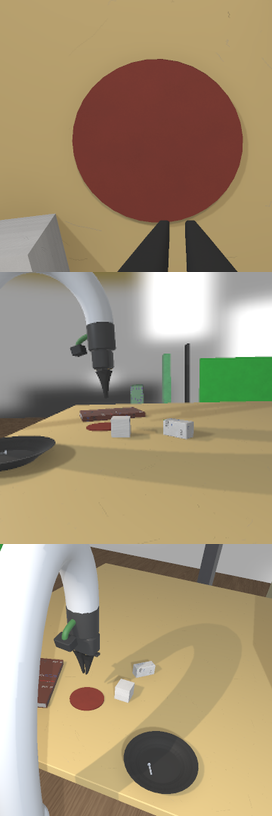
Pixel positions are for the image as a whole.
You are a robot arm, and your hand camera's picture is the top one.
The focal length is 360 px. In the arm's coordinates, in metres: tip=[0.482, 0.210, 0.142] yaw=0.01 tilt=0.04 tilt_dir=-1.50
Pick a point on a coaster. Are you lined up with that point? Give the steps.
Coaster: pixel (157, 141)
Going straight down, the gripper lands at: (177, 159)
Offset right in the picture ≈ -0.011 m
Offset up in the picture ≈ 0.011 m
Picture right, in the arm's axes = (cos(yaw), sin(yaw)) = (cos(0.01), sin(0.01)) = (1.000, 0.010)
Picture up, in the arm's axes = (-sin(yaw), cos(yaw)) = (-0.010, 1.000)
Move = offset right · picture right + offset up · picture up = -0.011 · (1.000, 0.010) + 0.011 · (-0.010, 1.000) = (-0.011, 0.011) m
Target = tip + move = (0.482, 0.210) + (-0.011, 0.011) = (0.471, 0.221) m
Distance to move = √((-0.011)² + 0.011²) = 0.016 m
Lined up (within 0.02 m)? 0.016 < 0.02, so yes
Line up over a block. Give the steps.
Block: pixel (14, 247)
Going straight down, the gripper lands at: (177, 159)
Offset right in the picture ≈ -0.085 m
Offset up in the picture ≈ -0.037 m
Picture right, in the arm's axes = (cos(yaw), sin(yaw)) = (cos(0.01), sin(0.01)) = (1.000, 0.010)
Picture up, in the arm's axes = (-sin(yaw), cos(yaw)) = (-0.010, 1.000)
Move = offset right · picture right + offset up · picture up = -0.085 · (1.000, 0.010) + (-0.037) · (-0.010, 1.000) = (-0.085, -0.038) m
Target = tip + move = (0.482, 0.210) + (-0.085, -0.038) = (0.397, 0.172) m
Distance to move = √((-0.085)² + (-0.038)²) = 0.093 m
Lined up before the move (within 0.02 m)? 0.093 ≥ 0.02, so no
